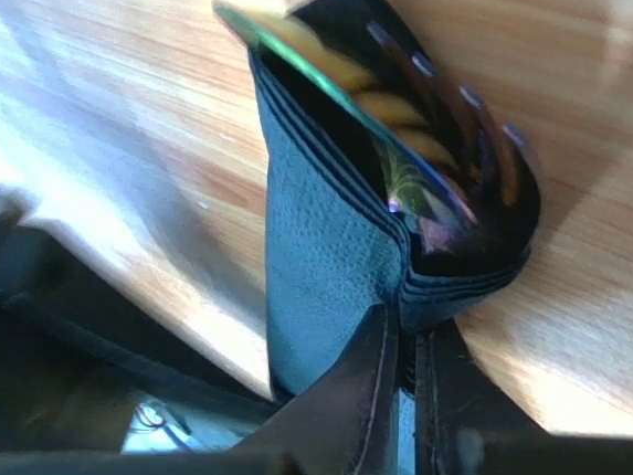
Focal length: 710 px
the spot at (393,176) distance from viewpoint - 11 centimetres
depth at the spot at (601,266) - 10 centimetres
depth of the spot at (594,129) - 9 centimetres
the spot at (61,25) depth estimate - 17 centimetres
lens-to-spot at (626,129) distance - 8 centimetres
